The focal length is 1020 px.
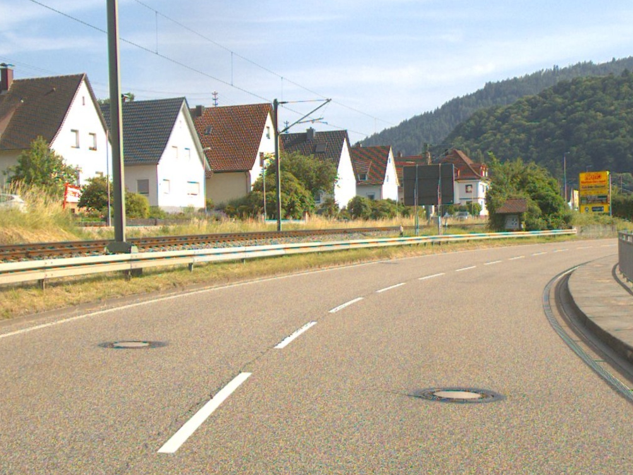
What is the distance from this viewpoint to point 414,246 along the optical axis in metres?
49.4

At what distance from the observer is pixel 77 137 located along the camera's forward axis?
7106 cm

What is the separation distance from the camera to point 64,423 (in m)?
7.83

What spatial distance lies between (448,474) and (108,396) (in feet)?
12.1

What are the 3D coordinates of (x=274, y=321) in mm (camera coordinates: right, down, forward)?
(-661, 1269, 16317)

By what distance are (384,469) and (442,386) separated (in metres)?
3.53

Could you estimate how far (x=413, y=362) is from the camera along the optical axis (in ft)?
38.4

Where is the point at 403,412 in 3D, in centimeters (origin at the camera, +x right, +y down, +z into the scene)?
(73, 140, 853)

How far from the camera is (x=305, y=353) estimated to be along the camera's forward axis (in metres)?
12.2

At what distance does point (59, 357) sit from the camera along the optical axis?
455 inches

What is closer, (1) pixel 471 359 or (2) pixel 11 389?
(2) pixel 11 389

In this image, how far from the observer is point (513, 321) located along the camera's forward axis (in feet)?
56.3

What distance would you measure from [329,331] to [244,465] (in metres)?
8.37

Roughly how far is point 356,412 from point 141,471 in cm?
257

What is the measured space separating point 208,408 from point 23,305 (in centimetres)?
823

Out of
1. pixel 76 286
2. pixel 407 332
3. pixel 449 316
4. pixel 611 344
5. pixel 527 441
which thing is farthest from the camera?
pixel 76 286

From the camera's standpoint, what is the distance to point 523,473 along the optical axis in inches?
248

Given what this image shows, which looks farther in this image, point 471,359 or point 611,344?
point 611,344

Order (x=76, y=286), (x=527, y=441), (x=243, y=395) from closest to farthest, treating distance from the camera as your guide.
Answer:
(x=527, y=441) → (x=243, y=395) → (x=76, y=286)

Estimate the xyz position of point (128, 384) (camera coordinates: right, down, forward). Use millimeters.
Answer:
(-1753, 1309, 9657)

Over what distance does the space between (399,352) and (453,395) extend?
3.14 metres

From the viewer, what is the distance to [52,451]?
6.69 meters
